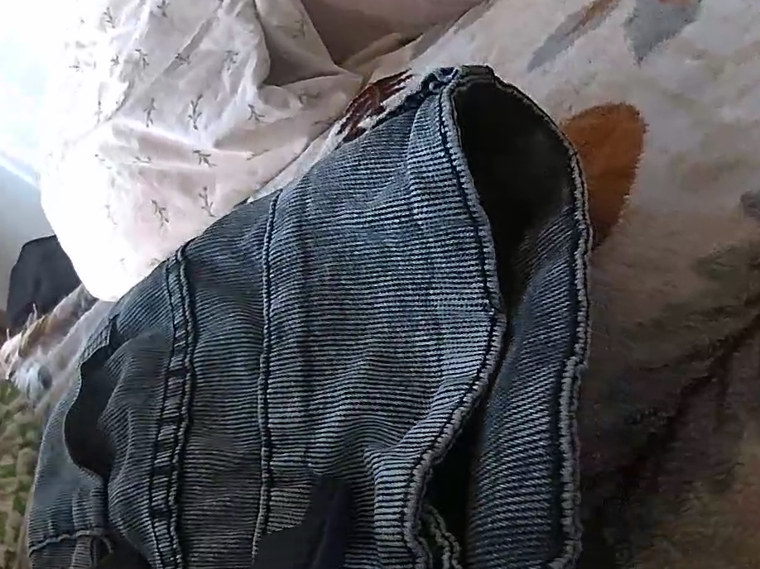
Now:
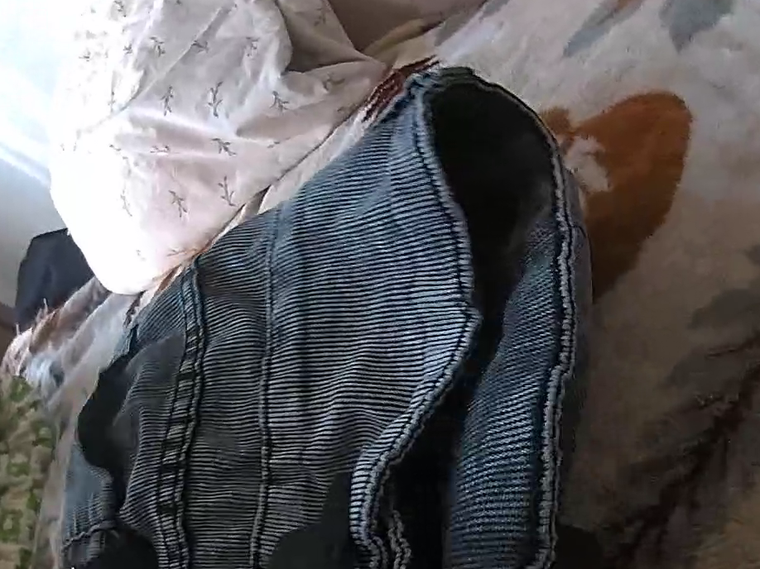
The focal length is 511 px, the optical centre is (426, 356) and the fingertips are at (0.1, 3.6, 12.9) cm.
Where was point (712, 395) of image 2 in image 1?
[648, 410]
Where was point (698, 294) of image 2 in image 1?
[638, 308]
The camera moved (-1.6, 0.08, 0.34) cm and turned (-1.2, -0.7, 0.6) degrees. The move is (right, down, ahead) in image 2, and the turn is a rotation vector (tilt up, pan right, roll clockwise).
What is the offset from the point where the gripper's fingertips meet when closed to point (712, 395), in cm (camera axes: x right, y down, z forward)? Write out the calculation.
Same point in image 1: (648, 410)
Lens distortion: too large to triangulate
Estimated depth ≈ 11.5 cm
Right of the camera ≈ 7.3 cm
Down from the camera ≈ 1.0 cm
Offset = (right, down, depth) - fingertips = (7.3, 1.0, 11.5) - (0.1, 3.6, 12.9) = (7.2, -2.6, -1.4) cm
Would the fingertips close on that exact spot? no
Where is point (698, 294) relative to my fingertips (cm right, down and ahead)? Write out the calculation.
Same point in image 1: (638, 308)
Lens distortion: too large to triangulate
Estimated depth ≈ 12.8 cm
Right of the camera ≈ 7.6 cm
Down from the camera ≈ -1.7 cm
Offset = (right, down, depth) - fingertips = (7.6, -1.7, 12.8) - (0.1, 3.6, 12.9) = (7.5, -5.3, -0.1) cm
Would the fingertips close on that exact spot? no
